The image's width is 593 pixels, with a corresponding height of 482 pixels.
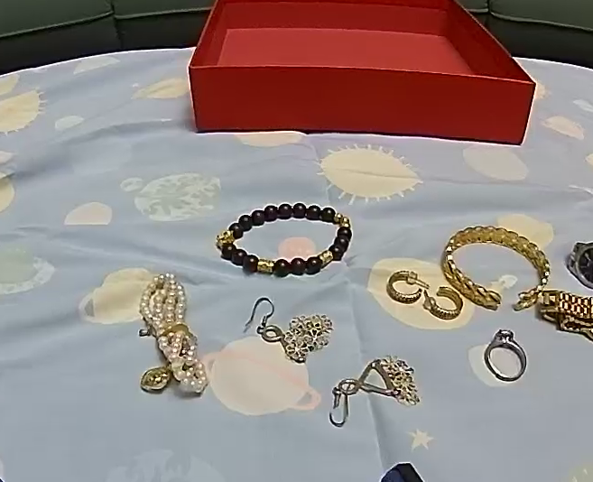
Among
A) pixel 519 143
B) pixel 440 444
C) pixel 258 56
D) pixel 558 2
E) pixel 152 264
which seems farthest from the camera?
pixel 558 2

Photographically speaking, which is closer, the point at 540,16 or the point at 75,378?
the point at 75,378

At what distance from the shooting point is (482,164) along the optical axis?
368 mm

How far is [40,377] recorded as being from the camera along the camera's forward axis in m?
0.22

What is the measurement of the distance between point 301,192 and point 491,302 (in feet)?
0.42

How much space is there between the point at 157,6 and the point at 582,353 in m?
0.94

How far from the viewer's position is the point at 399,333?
0.25 m

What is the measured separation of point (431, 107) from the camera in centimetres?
37.7

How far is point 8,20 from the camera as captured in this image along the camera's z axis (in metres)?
0.94

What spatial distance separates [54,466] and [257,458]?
0.08 meters

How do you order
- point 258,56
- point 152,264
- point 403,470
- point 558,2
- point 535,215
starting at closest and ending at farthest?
point 403,470, point 152,264, point 535,215, point 258,56, point 558,2

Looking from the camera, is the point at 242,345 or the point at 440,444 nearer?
the point at 440,444

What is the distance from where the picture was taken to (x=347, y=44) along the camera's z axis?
0.53 metres

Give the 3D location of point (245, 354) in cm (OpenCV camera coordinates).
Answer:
(-2.2, 4.9, 24.0)

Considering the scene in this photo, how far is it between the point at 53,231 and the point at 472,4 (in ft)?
3.11

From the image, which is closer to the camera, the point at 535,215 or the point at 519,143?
the point at 535,215

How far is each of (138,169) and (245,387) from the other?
0.613 feet

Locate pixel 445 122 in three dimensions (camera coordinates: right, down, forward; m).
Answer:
(0.107, -0.086, 0.384)

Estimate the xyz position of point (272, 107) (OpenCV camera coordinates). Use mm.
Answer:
(-15, -92, 379)

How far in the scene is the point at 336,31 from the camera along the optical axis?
566 millimetres

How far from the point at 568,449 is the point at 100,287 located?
0.761 feet

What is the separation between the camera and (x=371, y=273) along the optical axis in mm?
280

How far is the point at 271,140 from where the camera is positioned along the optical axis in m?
0.38
